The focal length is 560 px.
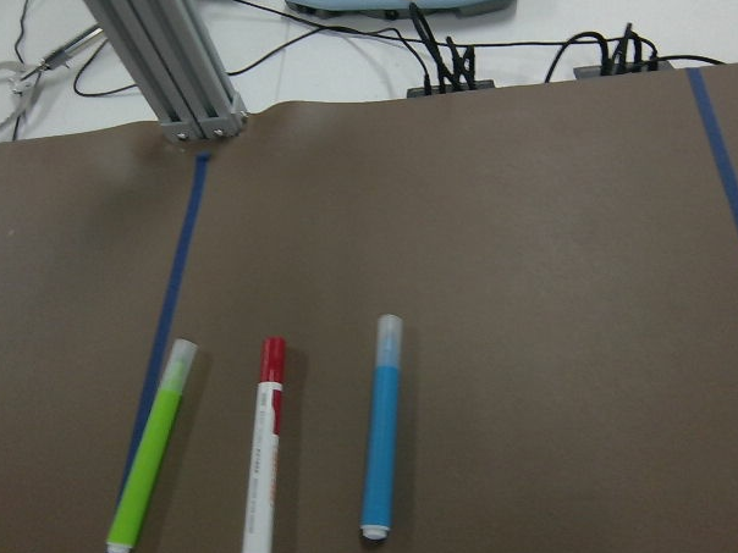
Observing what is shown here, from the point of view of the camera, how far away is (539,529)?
0.31 metres

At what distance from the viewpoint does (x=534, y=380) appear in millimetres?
347

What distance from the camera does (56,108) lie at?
72.7 centimetres

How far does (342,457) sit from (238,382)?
0.291 feet

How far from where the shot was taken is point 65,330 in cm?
42.4

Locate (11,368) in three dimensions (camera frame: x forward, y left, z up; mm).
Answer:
(415, 261, -67)

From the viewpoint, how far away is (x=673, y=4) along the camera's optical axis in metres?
0.63

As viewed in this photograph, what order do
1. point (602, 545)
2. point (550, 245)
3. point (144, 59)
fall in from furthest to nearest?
1. point (144, 59)
2. point (550, 245)
3. point (602, 545)

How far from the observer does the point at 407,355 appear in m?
0.37

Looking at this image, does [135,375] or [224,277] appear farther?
[224,277]

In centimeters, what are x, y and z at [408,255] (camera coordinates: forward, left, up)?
(40.5, -2.9, 1.5)

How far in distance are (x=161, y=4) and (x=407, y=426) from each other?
0.33 m

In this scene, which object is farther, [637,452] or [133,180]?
[133,180]

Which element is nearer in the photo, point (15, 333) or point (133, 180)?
point (15, 333)

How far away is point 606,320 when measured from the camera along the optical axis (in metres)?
0.36

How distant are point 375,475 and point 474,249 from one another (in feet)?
0.55

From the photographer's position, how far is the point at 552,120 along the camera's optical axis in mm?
443

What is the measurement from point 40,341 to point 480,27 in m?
0.56

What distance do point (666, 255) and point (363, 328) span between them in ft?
0.68

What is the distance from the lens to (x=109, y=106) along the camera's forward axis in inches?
27.98

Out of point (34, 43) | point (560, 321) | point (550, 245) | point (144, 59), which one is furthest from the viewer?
point (34, 43)

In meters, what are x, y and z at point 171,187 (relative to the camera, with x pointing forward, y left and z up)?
(0.476, 0.166, 0.075)

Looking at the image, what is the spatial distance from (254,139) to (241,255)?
113mm
